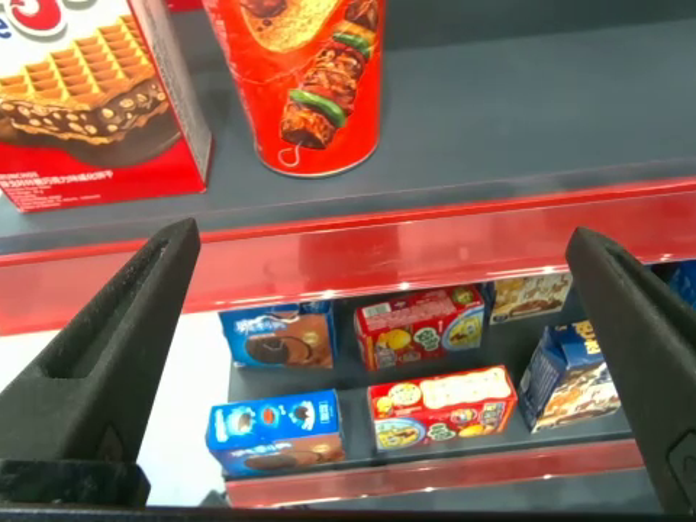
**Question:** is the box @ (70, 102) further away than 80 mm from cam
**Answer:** Yes

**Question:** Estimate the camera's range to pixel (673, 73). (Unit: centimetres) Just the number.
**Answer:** 23.8

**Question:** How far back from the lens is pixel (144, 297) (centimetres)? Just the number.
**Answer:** 9.5

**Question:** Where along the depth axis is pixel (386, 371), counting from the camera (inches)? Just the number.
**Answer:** 21.3

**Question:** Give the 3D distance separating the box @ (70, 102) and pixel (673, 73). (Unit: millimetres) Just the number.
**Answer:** 285

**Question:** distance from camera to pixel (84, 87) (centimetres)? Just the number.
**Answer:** 19.5

